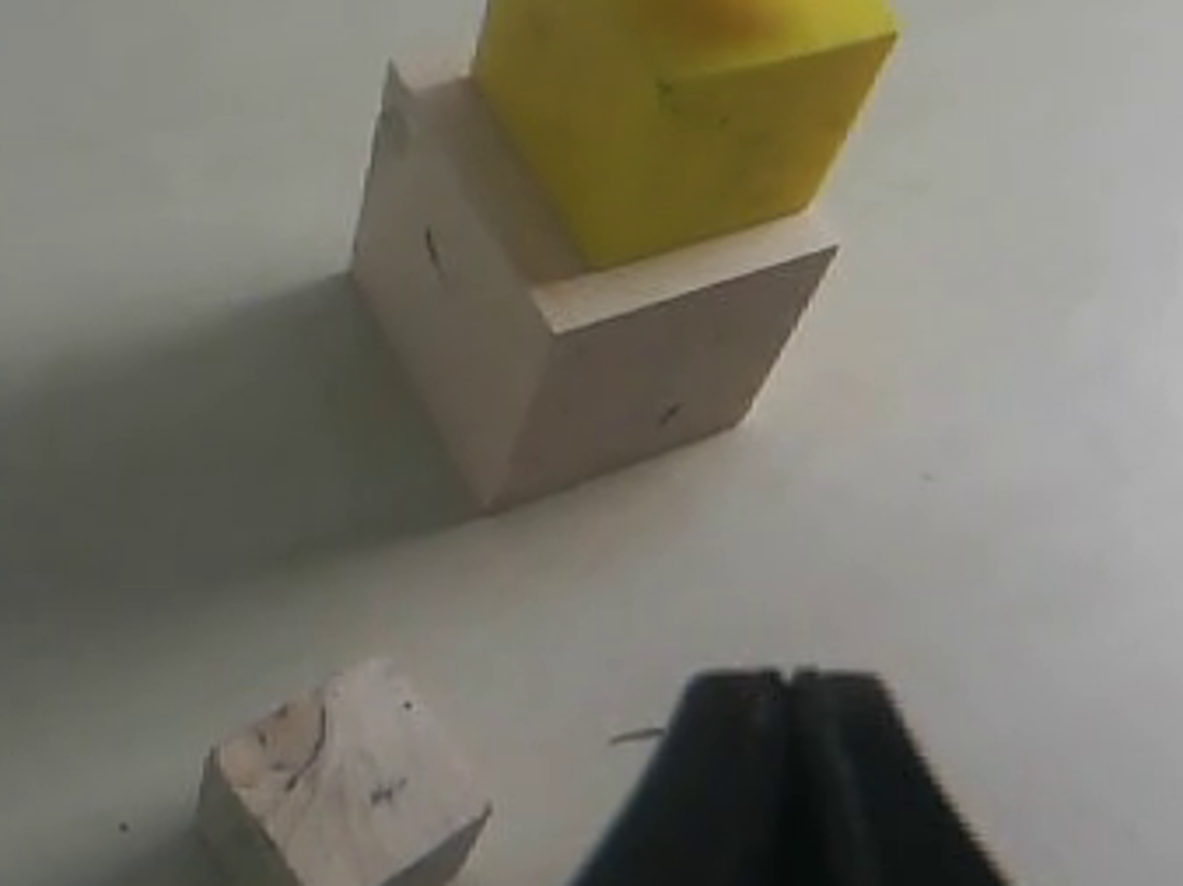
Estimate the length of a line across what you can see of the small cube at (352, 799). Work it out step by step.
True span ≈ 5.0 cm
Opposite edges: (236, 881), (448, 732)
Span in the image = √((448 - 236)² + (881 - 732)²) = 259 px
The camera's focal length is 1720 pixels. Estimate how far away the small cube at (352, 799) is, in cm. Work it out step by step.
Depth = focal length × true span / span in the image = 1720 × 5.0 / 259 = 33.2 cm
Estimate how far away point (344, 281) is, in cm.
44.5
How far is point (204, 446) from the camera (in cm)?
40.6
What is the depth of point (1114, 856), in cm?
41.9
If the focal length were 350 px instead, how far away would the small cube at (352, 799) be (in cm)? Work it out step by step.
Depth = focal length × true span / span in the image = 350 × 5.0 / 259 = 6.8 cm
